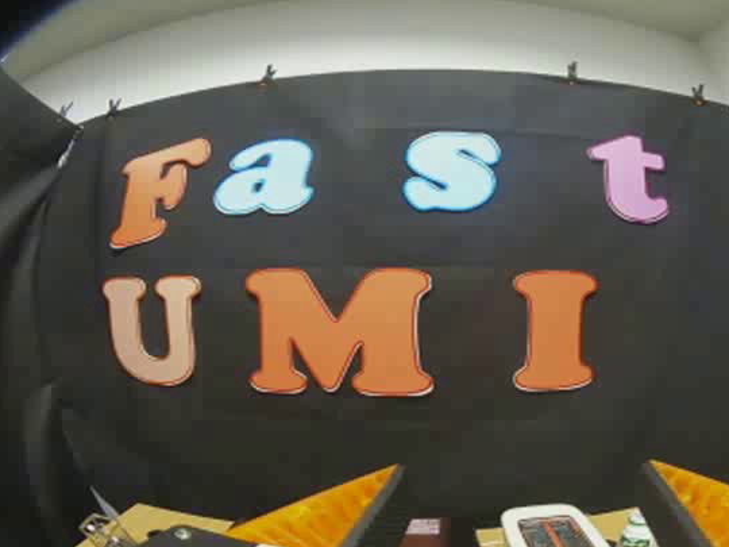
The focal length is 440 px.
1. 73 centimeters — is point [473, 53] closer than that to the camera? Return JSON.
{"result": false}
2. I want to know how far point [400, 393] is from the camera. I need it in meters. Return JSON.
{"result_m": 0.746}
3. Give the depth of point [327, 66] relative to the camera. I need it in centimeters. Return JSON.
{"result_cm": 157.0}
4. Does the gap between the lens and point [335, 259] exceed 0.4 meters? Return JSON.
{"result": true}
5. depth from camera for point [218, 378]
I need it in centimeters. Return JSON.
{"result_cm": 81.7}
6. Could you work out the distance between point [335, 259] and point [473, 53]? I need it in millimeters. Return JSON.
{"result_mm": 1292}
